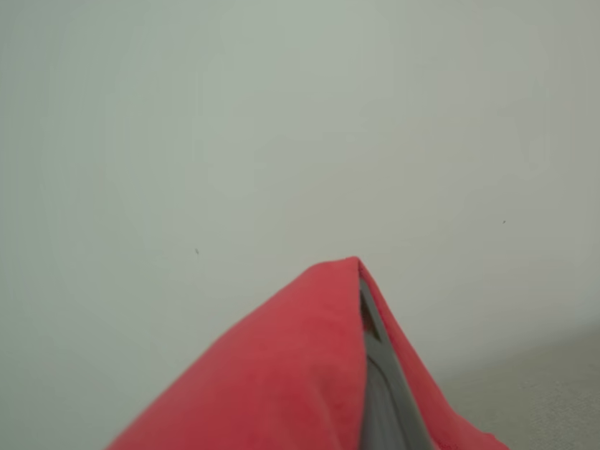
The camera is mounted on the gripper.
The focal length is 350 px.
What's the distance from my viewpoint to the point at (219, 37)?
553 millimetres
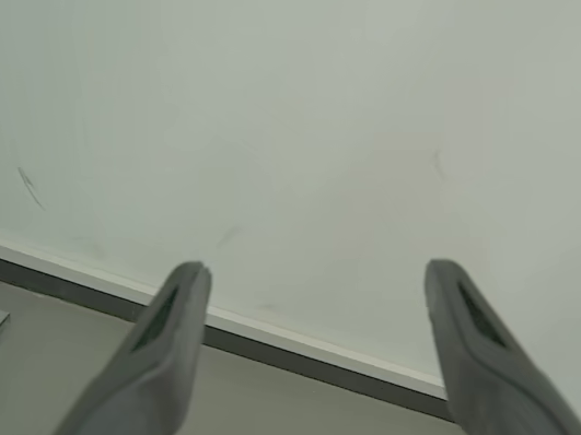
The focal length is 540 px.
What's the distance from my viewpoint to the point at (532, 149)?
582 millimetres
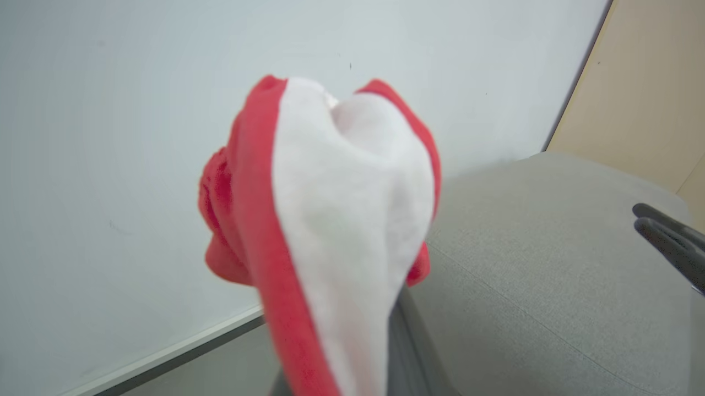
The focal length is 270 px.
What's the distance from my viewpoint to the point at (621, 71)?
1015 millimetres
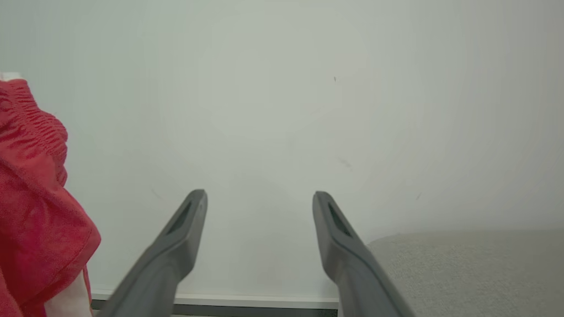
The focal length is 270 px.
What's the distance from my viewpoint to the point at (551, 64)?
509 millimetres
